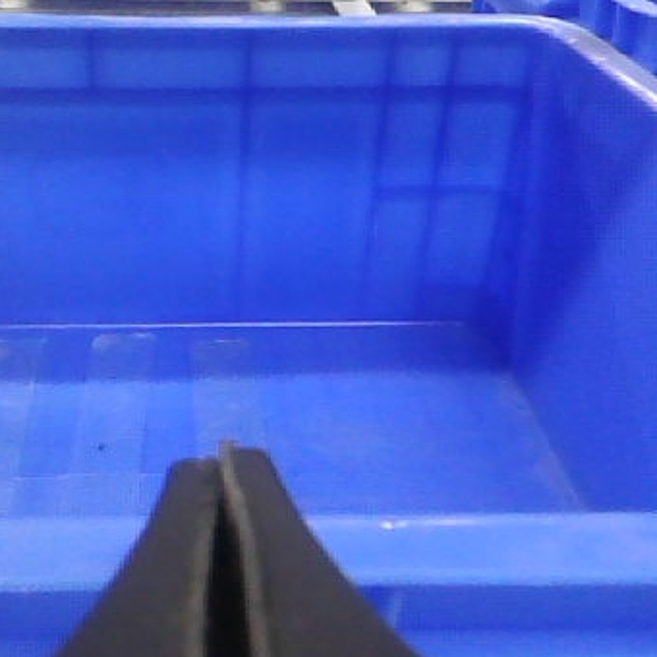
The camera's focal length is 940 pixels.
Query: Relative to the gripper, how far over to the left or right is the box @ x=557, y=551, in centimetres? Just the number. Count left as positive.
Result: -5.4
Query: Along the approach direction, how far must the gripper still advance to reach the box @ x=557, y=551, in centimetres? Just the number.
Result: 2.7
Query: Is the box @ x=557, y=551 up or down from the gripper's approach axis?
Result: down
